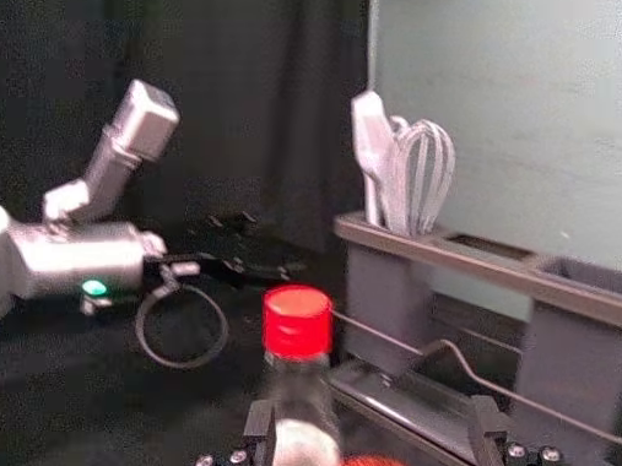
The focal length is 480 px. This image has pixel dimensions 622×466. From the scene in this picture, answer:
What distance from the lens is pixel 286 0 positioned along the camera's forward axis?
0.892 meters

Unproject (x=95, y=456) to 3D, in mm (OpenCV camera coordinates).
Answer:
(-159, 166, 363)

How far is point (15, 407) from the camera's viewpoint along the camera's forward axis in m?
0.412

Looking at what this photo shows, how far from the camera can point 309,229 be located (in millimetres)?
1073

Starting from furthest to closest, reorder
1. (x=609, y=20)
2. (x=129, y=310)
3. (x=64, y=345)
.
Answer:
(x=609, y=20), (x=129, y=310), (x=64, y=345)

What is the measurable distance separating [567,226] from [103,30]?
80.9 cm

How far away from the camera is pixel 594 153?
75.2cm

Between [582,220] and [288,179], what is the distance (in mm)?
555

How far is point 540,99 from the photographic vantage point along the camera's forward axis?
2.594ft

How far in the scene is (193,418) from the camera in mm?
402

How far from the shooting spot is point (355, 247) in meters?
0.394

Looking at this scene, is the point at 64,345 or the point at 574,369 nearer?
the point at 574,369

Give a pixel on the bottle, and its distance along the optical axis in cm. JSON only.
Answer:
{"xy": [299, 408], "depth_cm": 21.3}

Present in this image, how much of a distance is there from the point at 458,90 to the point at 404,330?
643 millimetres

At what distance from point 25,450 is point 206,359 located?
0.538 ft

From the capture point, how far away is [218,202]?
959mm

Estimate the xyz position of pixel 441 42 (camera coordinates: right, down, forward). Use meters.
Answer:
(0.243, -0.356, 0.887)

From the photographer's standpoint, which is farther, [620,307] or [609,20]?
[609,20]
